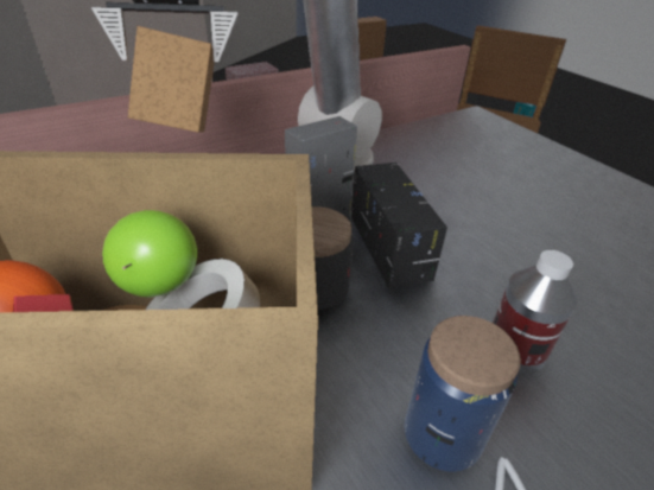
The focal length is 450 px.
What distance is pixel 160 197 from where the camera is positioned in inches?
16.34

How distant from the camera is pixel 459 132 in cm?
99.0

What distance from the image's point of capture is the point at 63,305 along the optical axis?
32.0cm

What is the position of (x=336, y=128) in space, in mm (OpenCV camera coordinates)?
(13, -149, 573)

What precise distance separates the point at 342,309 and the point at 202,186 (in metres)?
0.240

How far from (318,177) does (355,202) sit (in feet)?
0.354

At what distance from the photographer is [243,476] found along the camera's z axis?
361 millimetres

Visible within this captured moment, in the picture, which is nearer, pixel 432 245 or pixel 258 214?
pixel 258 214

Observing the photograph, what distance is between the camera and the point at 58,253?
1.471 feet

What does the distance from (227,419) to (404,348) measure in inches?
10.22

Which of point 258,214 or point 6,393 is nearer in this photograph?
point 6,393

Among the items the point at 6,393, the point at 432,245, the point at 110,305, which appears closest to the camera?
the point at 6,393

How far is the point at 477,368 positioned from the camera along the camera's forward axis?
337mm

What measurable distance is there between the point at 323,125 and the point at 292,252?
0.201m

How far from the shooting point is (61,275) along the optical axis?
46.6 cm

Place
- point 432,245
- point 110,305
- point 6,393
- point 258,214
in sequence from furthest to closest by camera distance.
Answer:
point 432,245 > point 110,305 > point 258,214 > point 6,393

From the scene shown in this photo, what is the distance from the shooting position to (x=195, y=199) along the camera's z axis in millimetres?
419

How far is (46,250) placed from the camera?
0.446 m

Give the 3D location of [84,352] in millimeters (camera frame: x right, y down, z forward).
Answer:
(-136, 61, 257)

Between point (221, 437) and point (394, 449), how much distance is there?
180mm

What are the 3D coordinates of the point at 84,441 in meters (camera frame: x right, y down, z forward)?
(-0.166, 0.135, 0.315)

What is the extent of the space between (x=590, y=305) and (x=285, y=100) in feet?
2.129

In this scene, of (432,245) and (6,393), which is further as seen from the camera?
(432,245)
